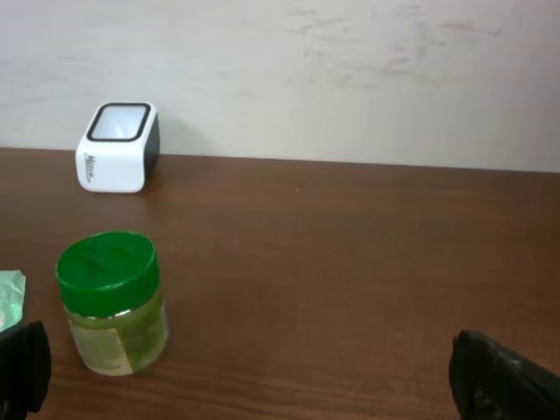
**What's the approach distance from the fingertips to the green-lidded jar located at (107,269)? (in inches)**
Something like 5.8 in.

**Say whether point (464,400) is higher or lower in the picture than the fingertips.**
In the picture, point (464,400) appears lower than the fingertips.

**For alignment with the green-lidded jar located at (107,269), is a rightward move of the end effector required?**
No.

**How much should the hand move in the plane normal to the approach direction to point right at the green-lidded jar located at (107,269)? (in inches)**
The gripper should go 3.4 in left and 3.0 in down.

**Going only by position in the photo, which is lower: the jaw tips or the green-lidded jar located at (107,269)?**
The jaw tips are lower in the photo.

